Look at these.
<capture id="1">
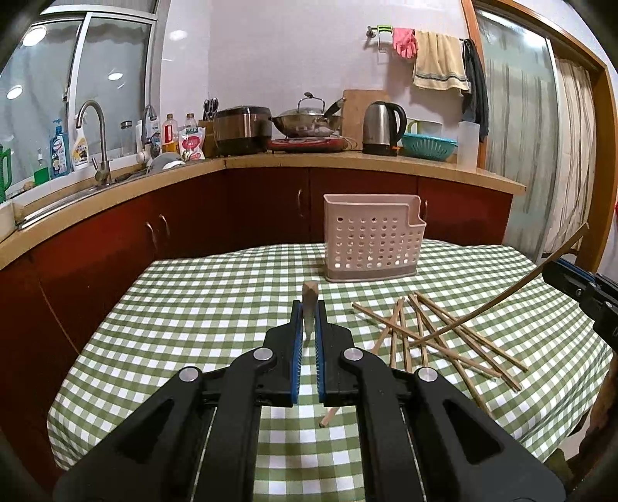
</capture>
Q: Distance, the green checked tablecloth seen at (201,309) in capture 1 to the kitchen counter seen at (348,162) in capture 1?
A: around 24.0 in
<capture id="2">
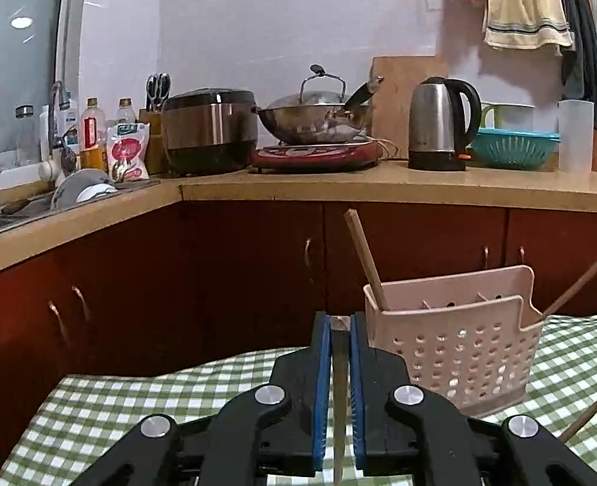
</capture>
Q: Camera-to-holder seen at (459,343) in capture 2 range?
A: around 11.5 in
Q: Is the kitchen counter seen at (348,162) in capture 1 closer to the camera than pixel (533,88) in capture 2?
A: yep
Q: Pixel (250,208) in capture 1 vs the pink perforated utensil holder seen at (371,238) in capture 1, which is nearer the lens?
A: the pink perforated utensil holder seen at (371,238) in capture 1
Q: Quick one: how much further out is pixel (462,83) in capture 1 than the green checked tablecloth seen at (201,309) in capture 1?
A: around 16.8 in
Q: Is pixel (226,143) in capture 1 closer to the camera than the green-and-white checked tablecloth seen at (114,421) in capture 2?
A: nope
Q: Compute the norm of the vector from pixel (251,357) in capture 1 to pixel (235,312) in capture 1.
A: around 11.8 in
